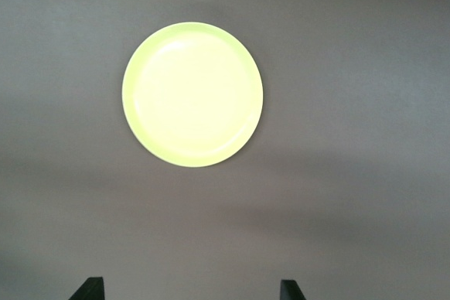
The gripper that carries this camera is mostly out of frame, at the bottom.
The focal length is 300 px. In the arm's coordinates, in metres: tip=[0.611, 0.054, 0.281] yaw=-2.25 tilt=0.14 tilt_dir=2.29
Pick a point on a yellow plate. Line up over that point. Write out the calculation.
Yellow plate: at (193, 90)
Spot straight below the gripper: (210, 167)
Offset right in the image ≈ -0.020 m
Offset up in the image ≈ 0.109 m
Image right, in the arm's axes = (cos(yaw), sin(yaw)) = (cos(-2.25), sin(-2.25)) = (-0.628, -0.778)
Image up, in the arm's axes = (-sin(yaw), cos(yaw)) = (0.778, -0.628)
Move = offset right · image right + offset up · image up = -0.020 · (-0.628, -0.778) + 0.109 · (0.778, -0.628) = (0.097, -0.053) m
New position = tip + move = (0.611, 0.054) + (0.097, -0.053) = (0.708, 0.001) m
Distance to move = √(0.097² + (-0.053)²) = 0.111 m
Lined up to begin with (within 0.02 m)? 0.111 ≥ 0.02, so no
